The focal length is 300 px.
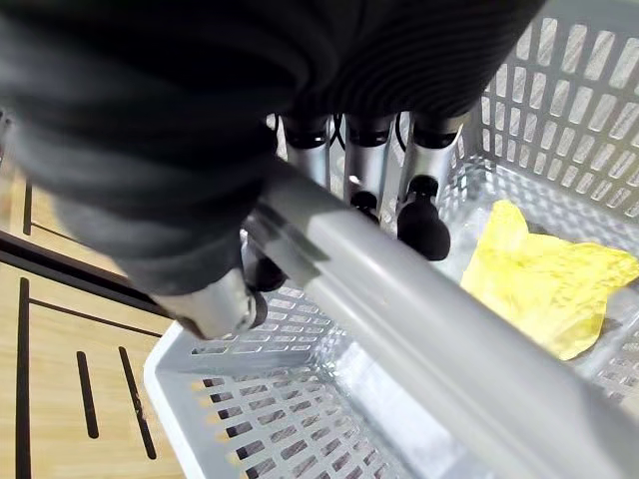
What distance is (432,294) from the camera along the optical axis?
0.218ft

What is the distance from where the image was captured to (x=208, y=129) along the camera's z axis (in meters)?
0.05

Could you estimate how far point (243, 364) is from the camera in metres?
0.25

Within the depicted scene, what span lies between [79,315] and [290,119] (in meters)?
0.86

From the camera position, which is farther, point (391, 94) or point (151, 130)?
point (391, 94)

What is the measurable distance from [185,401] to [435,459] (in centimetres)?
22.6

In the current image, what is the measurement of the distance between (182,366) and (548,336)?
0.947ft

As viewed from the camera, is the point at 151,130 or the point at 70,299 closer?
the point at 151,130

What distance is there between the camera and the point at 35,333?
0.60 meters

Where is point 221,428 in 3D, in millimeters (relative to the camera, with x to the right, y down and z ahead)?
(-64, 124, 212)

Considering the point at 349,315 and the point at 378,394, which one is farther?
the point at 378,394

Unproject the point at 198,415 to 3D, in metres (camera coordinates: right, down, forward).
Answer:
(-0.080, 0.114, 0.211)

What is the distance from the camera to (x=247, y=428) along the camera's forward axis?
219mm

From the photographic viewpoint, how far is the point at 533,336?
25.3 centimetres

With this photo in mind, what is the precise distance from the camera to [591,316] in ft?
0.78

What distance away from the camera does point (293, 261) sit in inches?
3.23

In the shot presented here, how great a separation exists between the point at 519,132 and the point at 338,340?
9.77 inches
